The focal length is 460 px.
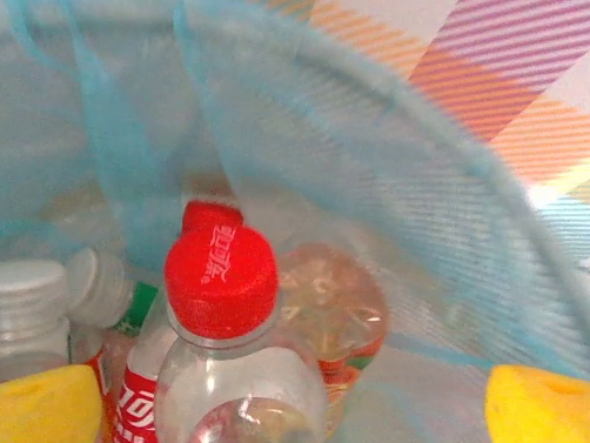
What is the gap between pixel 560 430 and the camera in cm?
7.0

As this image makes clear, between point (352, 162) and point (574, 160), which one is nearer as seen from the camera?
point (352, 162)

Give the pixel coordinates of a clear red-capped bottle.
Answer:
[222,286]

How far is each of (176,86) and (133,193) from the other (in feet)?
0.245

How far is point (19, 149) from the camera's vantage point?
167mm

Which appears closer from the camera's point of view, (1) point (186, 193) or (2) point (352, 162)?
(2) point (352, 162)

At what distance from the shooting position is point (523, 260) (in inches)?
5.67

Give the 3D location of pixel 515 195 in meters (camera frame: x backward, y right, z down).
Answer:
(-0.149, 0.071, -0.008)

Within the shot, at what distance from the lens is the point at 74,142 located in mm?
176

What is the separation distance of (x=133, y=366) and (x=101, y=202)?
0.260ft

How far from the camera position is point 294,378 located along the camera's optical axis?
15.1 cm

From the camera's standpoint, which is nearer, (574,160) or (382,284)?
(382,284)

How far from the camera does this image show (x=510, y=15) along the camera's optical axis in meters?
0.287

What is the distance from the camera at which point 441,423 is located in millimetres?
189

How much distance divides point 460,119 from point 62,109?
31.2 centimetres

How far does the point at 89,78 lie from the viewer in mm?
152

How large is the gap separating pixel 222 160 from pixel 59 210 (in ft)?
0.259

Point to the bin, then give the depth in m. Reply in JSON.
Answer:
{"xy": [436, 167], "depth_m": 0.158}

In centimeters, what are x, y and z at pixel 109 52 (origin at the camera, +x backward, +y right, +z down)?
(-14.7, -6.0, -5.5)
